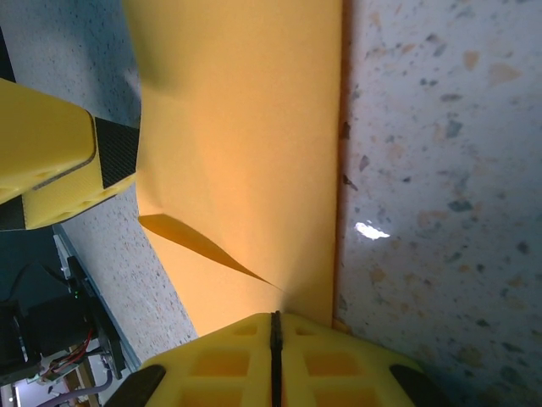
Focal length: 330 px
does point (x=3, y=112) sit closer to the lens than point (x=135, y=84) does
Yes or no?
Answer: yes
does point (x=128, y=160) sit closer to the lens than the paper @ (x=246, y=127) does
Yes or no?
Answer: no
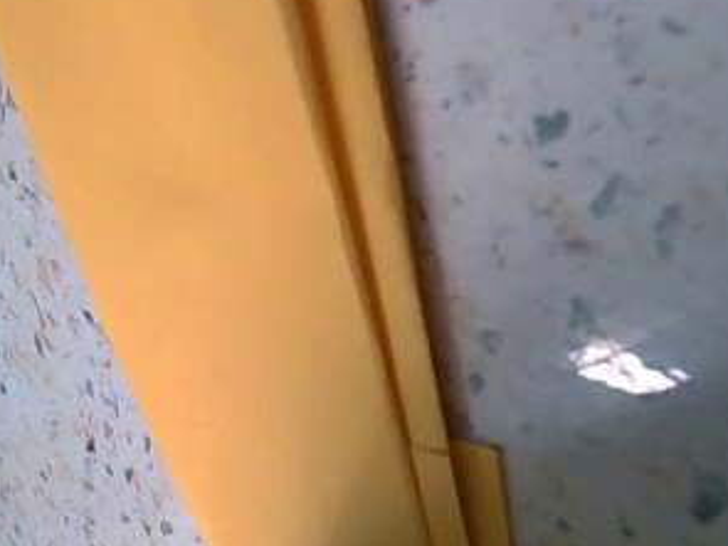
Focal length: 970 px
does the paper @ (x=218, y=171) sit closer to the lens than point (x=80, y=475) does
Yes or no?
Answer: yes
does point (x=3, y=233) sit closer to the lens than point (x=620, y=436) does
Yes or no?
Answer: no
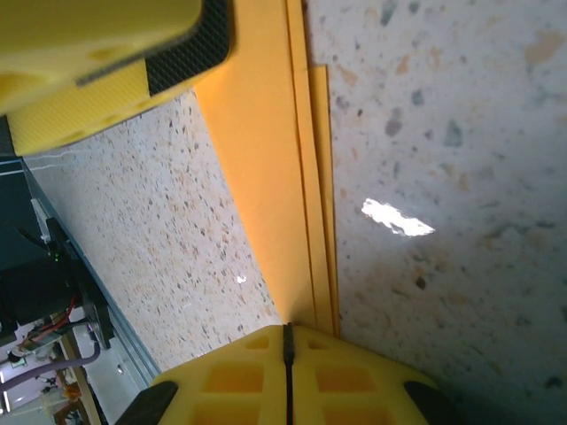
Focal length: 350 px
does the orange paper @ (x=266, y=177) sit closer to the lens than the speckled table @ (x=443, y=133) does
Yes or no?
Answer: no
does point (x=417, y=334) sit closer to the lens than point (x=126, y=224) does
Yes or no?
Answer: yes
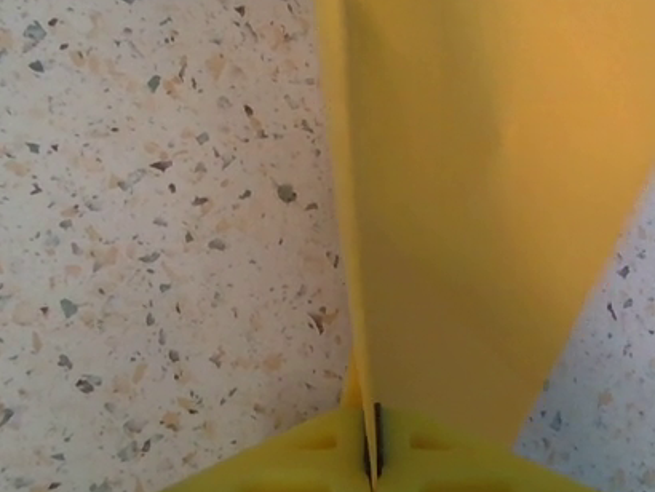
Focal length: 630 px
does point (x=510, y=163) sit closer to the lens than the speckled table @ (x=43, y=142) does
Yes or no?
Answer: no
